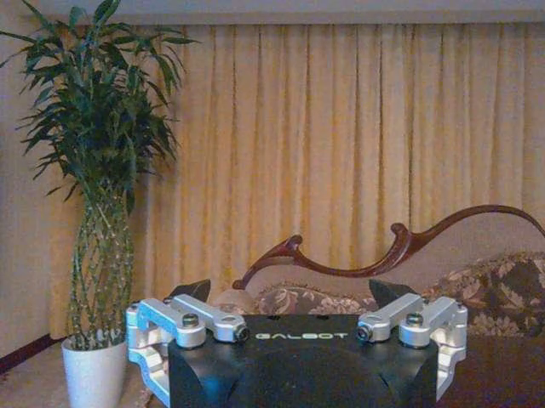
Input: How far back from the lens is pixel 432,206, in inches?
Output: 93.1 inches
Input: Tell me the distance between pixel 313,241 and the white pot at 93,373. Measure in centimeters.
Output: 149.3 centimeters
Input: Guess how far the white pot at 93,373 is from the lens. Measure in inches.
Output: 64.5 inches
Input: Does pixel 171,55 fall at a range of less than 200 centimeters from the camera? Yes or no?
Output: no
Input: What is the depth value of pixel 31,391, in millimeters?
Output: 1873 millimeters
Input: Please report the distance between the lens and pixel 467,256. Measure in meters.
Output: 1.716 meters
